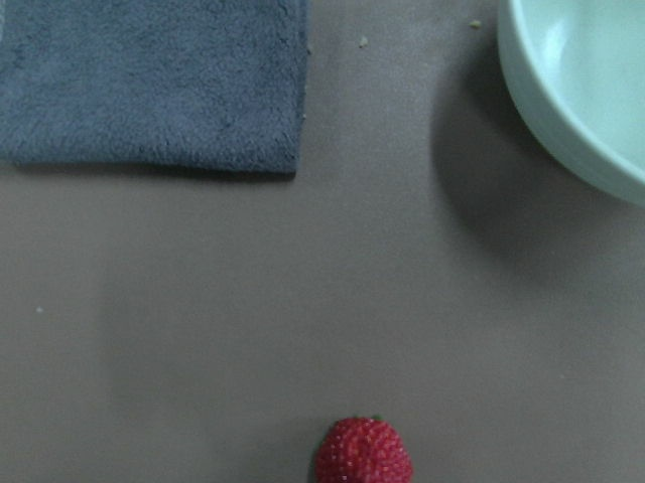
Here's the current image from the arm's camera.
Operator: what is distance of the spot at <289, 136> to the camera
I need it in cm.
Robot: Somewhere near 17.2 cm.
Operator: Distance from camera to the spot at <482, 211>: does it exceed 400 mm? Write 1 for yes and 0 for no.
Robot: 0
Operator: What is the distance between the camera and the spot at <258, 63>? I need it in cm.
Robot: About 17.9 cm from the camera.
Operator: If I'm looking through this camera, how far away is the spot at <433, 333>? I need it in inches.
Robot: 7.0 in, roughly.
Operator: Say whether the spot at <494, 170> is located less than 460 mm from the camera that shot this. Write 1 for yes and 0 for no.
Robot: 1
